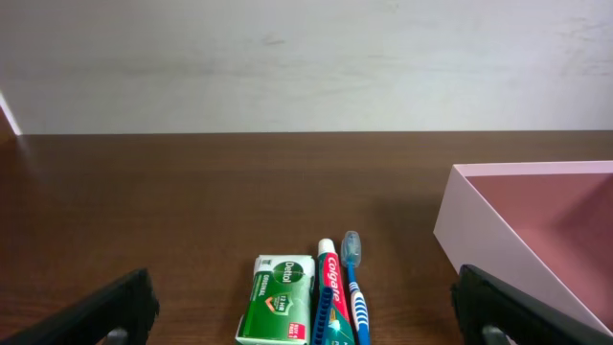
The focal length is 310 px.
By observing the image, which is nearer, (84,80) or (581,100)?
(84,80)

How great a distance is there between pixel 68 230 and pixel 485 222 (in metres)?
0.447

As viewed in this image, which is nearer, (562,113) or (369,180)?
(369,180)

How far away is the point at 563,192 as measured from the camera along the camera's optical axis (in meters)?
0.339

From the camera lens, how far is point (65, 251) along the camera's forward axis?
1.098 feet

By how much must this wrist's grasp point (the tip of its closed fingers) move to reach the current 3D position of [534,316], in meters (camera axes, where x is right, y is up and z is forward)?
(0.048, 0.004, -0.032)

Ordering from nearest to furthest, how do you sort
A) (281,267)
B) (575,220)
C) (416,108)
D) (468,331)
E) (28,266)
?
(468,331) → (281,267) → (28,266) → (575,220) → (416,108)

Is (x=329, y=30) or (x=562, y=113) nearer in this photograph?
(x=329, y=30)

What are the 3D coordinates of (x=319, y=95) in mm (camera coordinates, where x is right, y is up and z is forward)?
(22, 146, 582)

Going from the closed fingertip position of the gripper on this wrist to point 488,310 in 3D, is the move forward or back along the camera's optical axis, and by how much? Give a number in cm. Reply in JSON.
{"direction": "back", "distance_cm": 1.7}

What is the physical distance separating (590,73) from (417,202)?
0.474m

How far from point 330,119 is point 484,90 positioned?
0.973 ft

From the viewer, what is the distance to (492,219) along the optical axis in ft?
0.828

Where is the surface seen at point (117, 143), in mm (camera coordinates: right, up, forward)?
(-350, 55, 568)

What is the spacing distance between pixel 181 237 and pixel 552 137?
0.690m

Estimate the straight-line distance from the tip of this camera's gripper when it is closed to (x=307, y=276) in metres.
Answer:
0.188

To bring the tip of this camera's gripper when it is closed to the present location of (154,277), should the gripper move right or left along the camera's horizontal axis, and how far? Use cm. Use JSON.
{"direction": "left", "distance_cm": 15.1}

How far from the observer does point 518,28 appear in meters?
0.536

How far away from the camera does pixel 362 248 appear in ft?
1.130

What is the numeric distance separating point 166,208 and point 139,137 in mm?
258

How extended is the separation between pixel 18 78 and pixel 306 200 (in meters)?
0.563

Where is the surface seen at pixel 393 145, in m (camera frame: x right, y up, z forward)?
(0.157, 0.052, 0.572)

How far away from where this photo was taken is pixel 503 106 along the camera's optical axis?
606 mm

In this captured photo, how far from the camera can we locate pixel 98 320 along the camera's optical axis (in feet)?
0.230

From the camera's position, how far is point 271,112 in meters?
0.596

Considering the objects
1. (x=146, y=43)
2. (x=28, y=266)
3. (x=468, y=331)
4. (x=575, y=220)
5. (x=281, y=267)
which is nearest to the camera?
(x=468, y=331)

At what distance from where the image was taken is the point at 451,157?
531 mm
